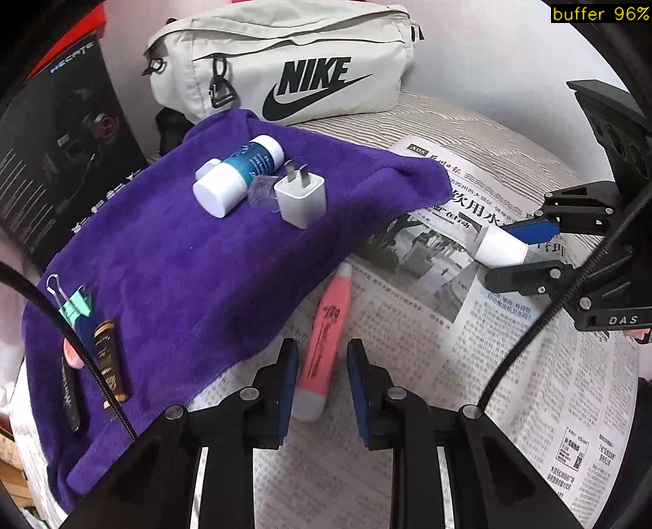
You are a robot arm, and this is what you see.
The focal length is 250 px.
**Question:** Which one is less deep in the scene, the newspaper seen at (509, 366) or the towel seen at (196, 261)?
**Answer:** The newspaper

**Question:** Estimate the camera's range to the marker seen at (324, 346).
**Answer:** ~11.8 cm

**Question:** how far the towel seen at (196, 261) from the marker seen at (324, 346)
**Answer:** ~11.0 cm

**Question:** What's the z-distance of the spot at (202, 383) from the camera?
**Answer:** ~11.0 cm

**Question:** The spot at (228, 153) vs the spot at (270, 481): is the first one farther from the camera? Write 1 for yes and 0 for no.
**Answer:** 1

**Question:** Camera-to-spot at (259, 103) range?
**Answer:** ~22.2 cm

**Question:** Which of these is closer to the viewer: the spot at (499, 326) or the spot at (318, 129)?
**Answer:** The spot at (499, 326)

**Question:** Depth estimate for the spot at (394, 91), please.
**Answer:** ~26.5 cm

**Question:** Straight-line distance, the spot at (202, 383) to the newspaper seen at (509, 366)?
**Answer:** ~17.0 cm

